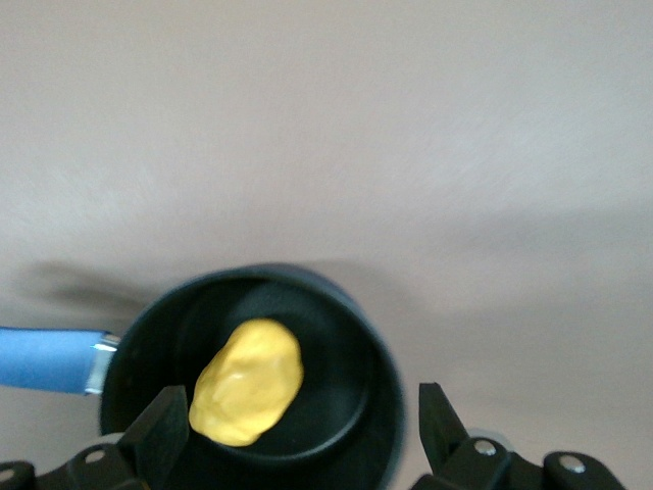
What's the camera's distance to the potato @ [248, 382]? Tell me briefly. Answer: The potato @ [248, 382] sits 23.4 centimetres from the camera.
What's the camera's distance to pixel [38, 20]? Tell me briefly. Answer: Pixel [38, 20] sits 27.8 centimetres from the camera.
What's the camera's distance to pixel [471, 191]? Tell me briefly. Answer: Pixel [471, 191] sits 28.3 centimetres from the camera.
